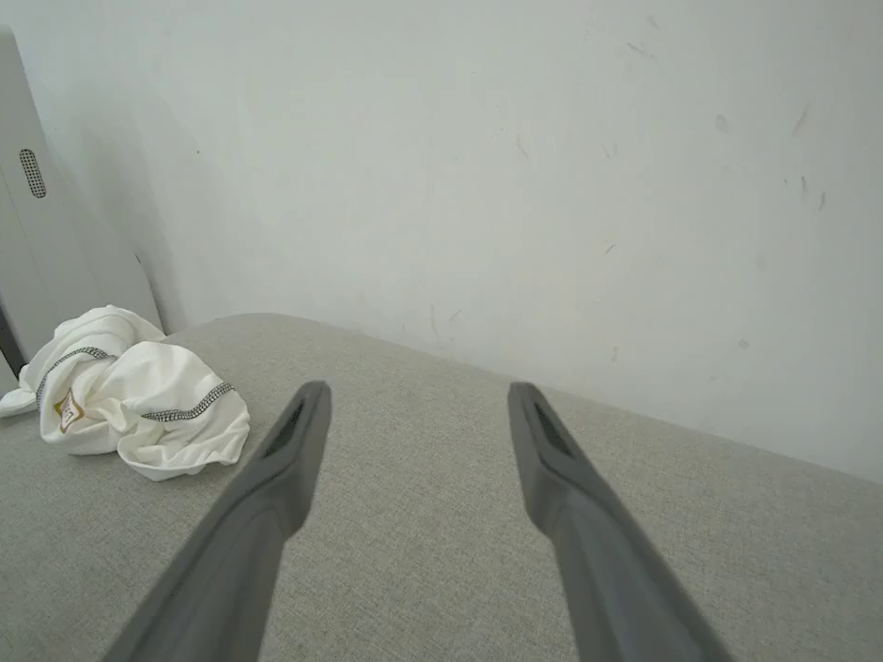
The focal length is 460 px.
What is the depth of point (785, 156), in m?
0.40
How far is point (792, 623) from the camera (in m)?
0.23
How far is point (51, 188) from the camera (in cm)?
86.9
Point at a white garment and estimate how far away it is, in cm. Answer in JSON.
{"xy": [127, 395], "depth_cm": 34.6}
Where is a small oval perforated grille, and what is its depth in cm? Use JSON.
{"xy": [26, 153], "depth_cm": 82.7}
